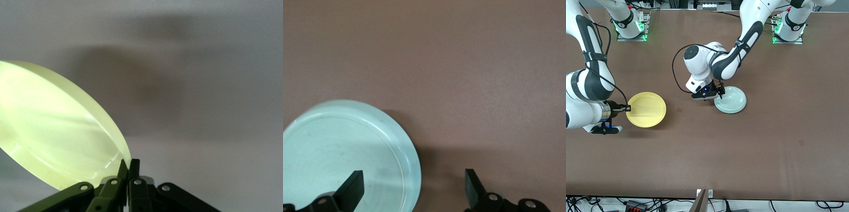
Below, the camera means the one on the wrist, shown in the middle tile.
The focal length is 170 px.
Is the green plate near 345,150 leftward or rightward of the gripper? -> The green plate near 345,150? left.
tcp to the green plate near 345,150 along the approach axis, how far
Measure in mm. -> That'd be 31 millimeters.
